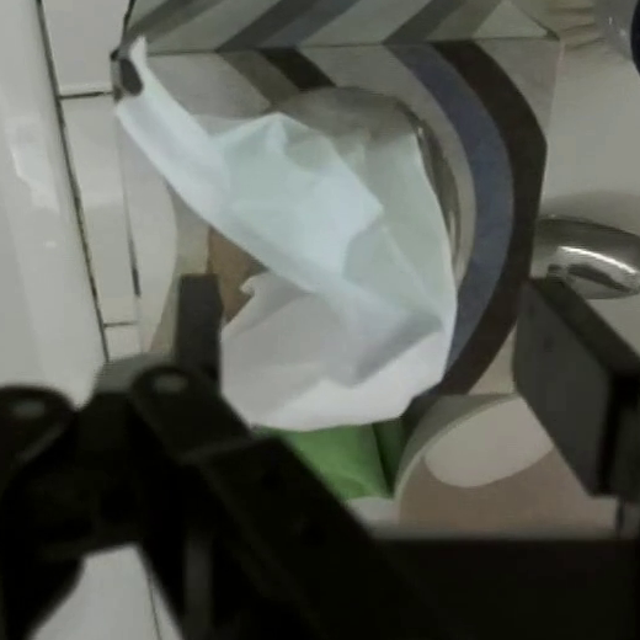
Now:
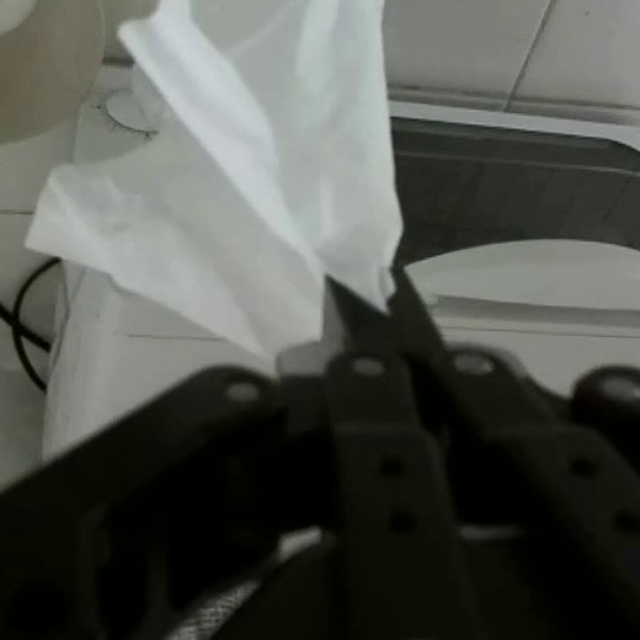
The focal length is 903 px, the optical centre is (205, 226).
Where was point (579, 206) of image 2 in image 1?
out of view
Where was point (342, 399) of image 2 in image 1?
on the gripper
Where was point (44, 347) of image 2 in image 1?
out of view
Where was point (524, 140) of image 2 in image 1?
out of view
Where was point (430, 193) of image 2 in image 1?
out of view
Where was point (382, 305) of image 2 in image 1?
on the gripper
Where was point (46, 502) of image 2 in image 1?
on the gripper
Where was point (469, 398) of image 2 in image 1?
on the gripper
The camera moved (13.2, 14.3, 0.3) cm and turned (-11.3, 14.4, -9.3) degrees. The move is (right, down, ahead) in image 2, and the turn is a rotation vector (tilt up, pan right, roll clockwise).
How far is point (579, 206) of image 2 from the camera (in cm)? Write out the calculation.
Match in image 1: out of view, so can't triangulate
Estimated depth ≈ 46.4 cm
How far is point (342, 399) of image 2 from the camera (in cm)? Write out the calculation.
Match in image 1: it moves with the camera, so can't triangulate
Estimated depth ≈ 11.9 cm
